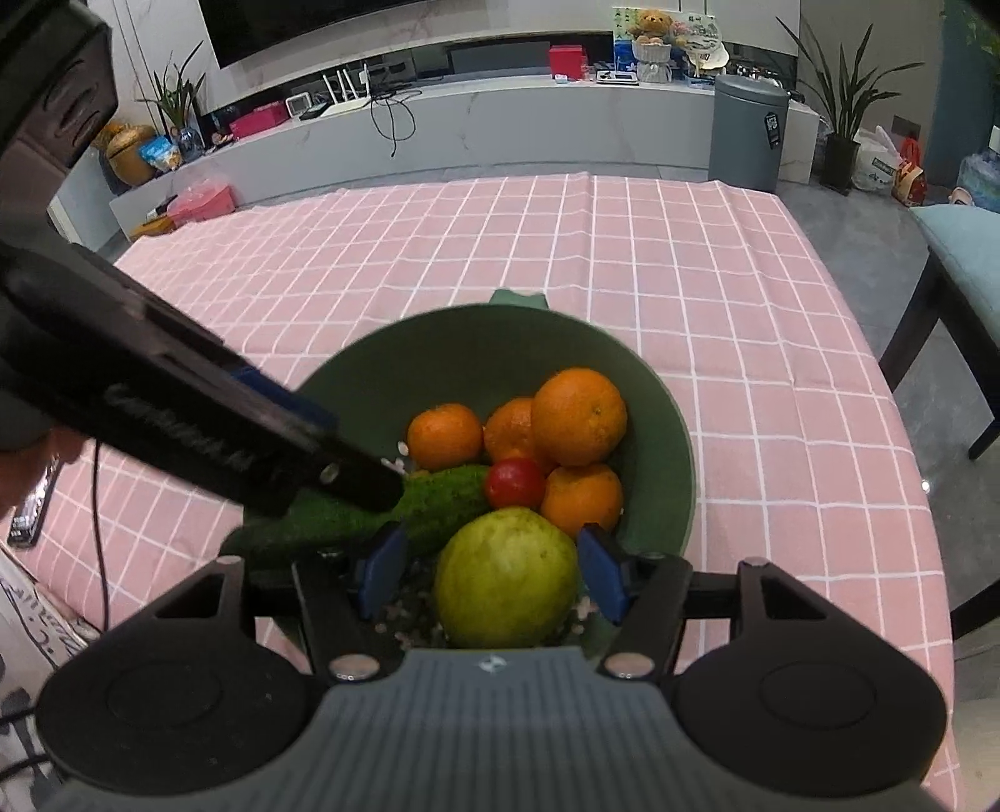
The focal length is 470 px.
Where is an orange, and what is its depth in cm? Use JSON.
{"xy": [578, 413], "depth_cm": 20.7}
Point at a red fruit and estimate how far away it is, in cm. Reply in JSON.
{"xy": [515, 483], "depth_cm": 21.7}
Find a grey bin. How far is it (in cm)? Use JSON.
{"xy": [751, 108], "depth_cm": 98.7}
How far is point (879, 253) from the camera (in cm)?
103.0
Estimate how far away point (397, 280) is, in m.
0.419
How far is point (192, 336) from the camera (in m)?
0.147
